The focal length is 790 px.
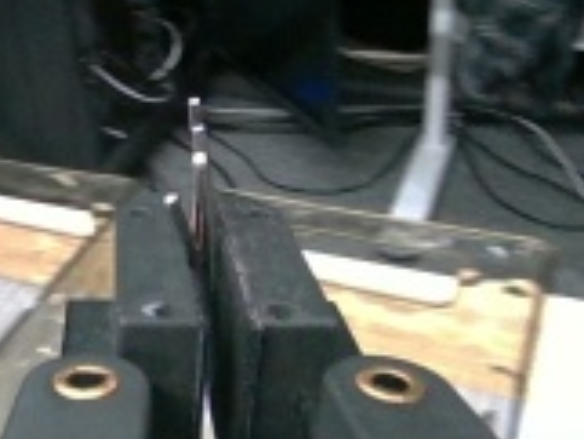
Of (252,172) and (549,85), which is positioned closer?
(549,85)

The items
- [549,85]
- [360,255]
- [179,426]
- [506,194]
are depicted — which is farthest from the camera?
[506,194]

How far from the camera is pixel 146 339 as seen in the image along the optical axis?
7.5 centimetres

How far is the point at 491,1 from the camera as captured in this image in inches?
37.62

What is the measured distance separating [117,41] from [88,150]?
11.90 inches

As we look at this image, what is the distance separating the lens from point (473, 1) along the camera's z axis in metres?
0.97

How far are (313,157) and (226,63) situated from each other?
37.0cm

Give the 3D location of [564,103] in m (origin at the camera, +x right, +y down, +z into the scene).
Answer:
(0.569, -0.253, 1.865)

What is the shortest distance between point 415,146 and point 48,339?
57.91 inches

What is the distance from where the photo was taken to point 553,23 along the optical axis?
96.4cm

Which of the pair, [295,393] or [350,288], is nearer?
[295,393]

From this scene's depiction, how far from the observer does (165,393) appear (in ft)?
0.25

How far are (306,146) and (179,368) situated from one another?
171.2 cm

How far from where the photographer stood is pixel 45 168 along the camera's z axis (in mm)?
413

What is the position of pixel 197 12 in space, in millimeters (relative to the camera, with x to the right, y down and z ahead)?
(-230, -505, 1911)

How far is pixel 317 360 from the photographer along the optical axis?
0.08 m

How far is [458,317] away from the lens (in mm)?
382

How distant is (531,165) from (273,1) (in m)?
0.60

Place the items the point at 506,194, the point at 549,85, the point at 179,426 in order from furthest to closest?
the point at 506,194, the point at 549,85, the point at 179,426

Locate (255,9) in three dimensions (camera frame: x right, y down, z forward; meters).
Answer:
(-0.081, -0.456, 1.721)

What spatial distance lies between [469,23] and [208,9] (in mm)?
1050

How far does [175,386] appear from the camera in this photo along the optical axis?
3.01 inches
